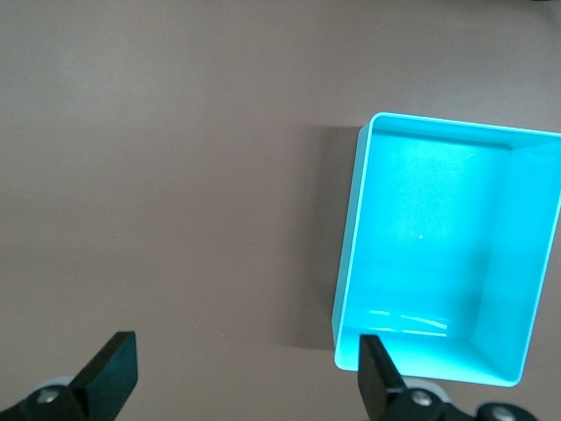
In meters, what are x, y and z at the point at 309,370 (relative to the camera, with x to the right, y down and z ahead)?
(0.045, 0.249, 0.592)

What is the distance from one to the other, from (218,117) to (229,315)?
0.295 meters

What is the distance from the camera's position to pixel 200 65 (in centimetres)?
52.0

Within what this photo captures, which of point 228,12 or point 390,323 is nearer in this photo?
point 228,12

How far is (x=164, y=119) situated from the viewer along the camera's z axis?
53.1 cm

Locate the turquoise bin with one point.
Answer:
(349, 233)

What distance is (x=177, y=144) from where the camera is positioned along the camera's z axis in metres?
0.537

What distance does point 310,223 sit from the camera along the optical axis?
556 millimetres

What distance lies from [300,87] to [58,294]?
475 mm

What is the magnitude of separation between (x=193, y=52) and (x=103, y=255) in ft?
1.060

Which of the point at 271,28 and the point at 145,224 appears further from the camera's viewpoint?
the point at 145,224

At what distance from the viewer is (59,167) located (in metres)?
0.541

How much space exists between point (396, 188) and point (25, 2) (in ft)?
1.888

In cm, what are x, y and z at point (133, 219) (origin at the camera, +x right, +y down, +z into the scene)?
(-21.5, 1.3, 55.3)

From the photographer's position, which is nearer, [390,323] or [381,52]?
[381,52]

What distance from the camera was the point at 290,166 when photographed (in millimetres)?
543

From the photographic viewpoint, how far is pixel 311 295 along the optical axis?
1.880 feet

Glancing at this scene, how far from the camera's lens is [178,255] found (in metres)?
0.563
